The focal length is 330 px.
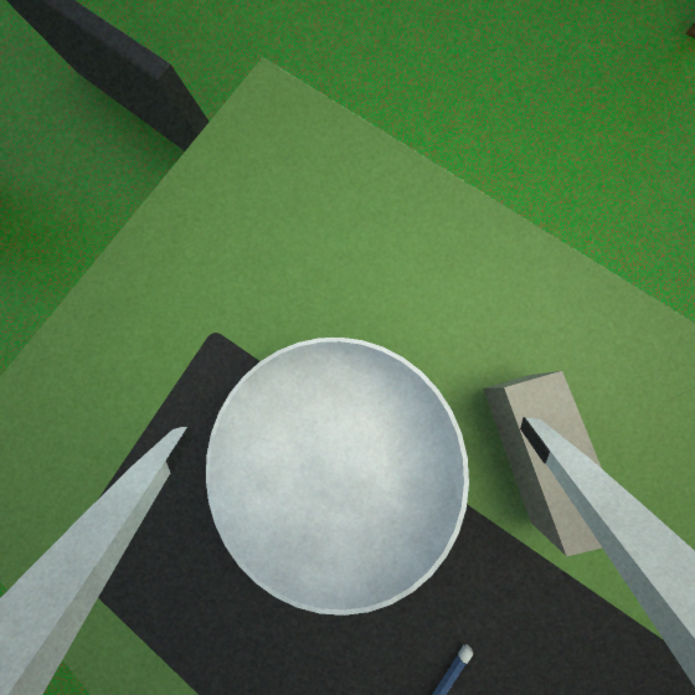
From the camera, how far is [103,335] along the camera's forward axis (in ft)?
1.048

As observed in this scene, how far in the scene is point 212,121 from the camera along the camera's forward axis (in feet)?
1.102

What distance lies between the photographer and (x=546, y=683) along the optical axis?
23.6 centimetres

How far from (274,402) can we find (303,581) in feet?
0.417

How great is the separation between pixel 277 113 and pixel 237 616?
1.476 feet

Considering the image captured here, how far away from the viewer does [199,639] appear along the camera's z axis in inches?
10.67

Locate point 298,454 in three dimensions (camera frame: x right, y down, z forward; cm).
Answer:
(-4.1, 8.9, 27.6)

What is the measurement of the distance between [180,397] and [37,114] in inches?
64.83

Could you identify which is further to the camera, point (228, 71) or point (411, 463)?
point (228, 71)

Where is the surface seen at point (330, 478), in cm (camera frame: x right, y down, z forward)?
(-1.4, 10.6, 27.0)

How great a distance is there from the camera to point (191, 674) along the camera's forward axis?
268 mm

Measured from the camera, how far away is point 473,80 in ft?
3.390

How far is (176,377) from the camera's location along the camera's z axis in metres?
0.304

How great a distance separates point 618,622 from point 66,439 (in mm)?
471

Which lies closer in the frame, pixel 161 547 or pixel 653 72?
pixel 161 547

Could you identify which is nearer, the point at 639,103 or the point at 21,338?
the point at 639,103

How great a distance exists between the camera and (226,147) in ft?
1.081
